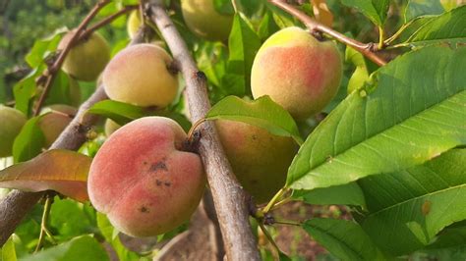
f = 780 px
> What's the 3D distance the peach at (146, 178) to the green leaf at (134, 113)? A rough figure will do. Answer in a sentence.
The segment joining the peach at (146, 178) and the green leaf at (134, 113) has a length of 10 centimetres.
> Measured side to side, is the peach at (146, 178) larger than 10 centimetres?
no
